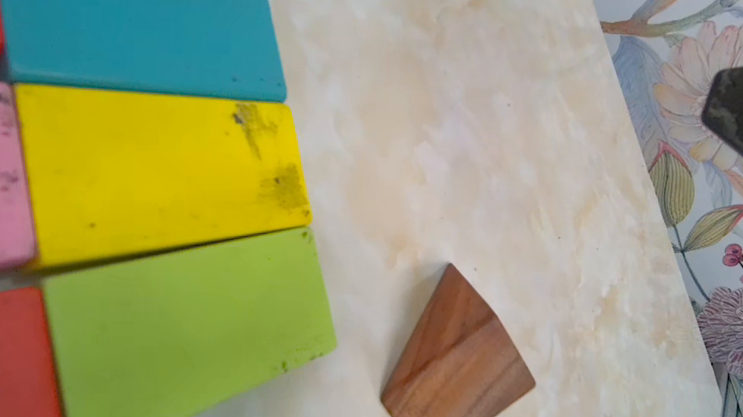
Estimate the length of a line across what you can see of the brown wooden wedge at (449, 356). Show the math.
Real span ≈ 4.2 cm
Edges: (383, 406), (499, 320)
Apparent span = √((499 − 383)² + (406 − 320)²) = 144 px
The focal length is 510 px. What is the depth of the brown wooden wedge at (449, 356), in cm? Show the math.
Depth = focal length × real span / apparent span = 510 × 4.2 / 144 = 14.9 cm
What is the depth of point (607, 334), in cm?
28.8
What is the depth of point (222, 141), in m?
0.113
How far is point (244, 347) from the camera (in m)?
0.107
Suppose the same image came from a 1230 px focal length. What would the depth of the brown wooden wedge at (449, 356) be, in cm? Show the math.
Depth = focal length × real span / apparent span = 1230 × 4.2 / 144 = 35.9 cm
